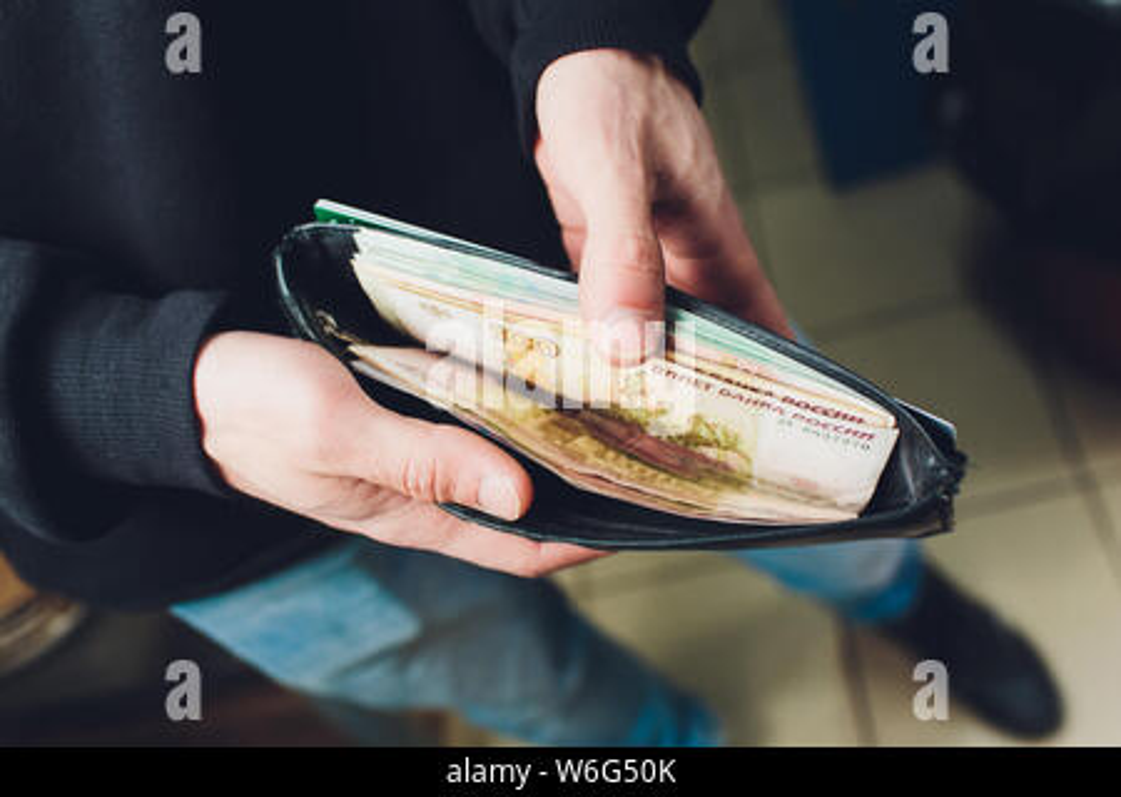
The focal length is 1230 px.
Looking at this photo, what's the depth of the black leather wallet near column 599, row 516? A rough figure will do.
Approx. 351 millimetres
Looking at this photo, what's the depth of the open wallet near column 624, row 457? A rough figure will do.
Approx. 351 millimetres
Looking at this photo, what's the depth of the sweater cuff near column 133, row 387? A rough figure will do.
Approx. 334 millimetres
Looking at this photo, what's the depth of the banknote near column 621, row 414? A rough figure will do.
Approx. 338 millimetres
Looking at this photo, what's the depth of the point at column 100, row 514? A rough figure will do.
Approx. 351 millimetres
